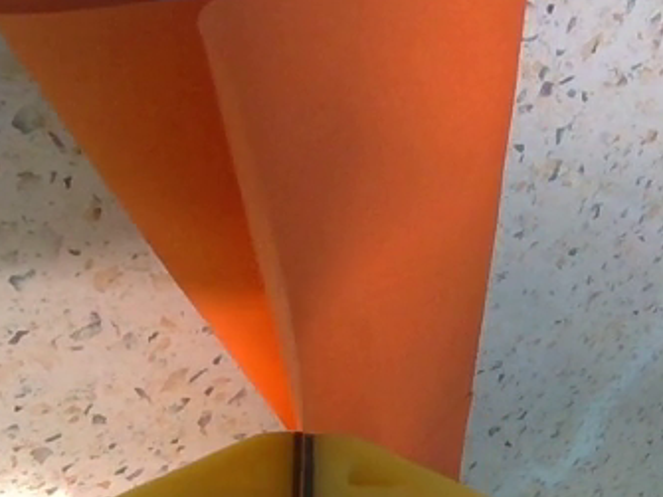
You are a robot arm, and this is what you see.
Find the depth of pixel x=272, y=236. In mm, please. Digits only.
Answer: 112
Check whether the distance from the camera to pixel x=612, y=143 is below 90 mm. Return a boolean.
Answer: false
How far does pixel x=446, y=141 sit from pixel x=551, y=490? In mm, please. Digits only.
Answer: 160
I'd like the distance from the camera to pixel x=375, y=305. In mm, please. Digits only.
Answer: 134
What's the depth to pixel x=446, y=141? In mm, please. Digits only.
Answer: 124
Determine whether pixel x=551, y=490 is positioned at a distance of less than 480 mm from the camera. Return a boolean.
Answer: true
